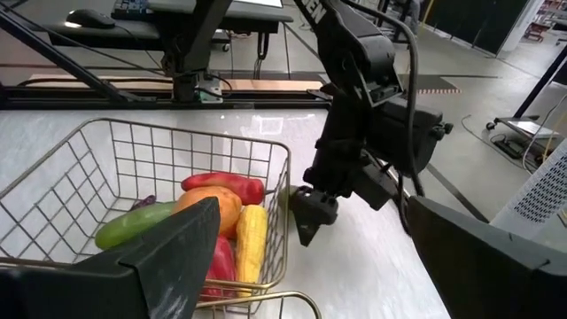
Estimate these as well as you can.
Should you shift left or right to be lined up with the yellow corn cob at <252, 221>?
left
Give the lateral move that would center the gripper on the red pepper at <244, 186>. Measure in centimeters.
left: 6.7
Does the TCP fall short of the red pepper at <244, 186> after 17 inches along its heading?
nope
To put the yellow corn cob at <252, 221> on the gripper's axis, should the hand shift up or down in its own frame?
down
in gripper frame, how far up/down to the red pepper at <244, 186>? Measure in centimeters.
down: 10.9
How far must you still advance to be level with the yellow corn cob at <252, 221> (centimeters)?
21.1
